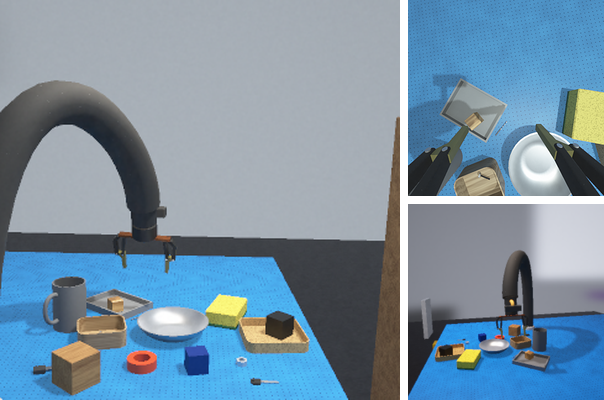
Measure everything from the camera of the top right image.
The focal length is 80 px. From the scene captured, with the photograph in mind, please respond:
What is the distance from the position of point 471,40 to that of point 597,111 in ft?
1.18

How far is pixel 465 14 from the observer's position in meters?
0.25

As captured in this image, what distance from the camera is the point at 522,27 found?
248 millimetres

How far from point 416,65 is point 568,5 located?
0.46 metres

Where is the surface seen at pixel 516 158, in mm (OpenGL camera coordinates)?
(24, -149, -205)

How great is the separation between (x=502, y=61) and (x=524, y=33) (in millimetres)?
100

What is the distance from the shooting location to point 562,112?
0.23m

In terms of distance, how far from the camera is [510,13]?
0.25 m

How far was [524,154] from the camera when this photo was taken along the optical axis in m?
0.21

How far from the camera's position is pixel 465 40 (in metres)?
0.24

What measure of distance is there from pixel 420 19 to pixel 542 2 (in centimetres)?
35.7

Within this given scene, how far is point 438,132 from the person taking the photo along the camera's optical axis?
0.723ft

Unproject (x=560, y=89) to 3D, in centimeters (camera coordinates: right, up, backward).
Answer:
(14.4, 2.3, -23.4)

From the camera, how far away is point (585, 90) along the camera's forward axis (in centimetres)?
19.8

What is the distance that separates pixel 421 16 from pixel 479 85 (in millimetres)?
273

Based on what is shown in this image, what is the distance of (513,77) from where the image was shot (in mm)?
236

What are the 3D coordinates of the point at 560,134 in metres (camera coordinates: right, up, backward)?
(0.140, -0.096, -0.224)
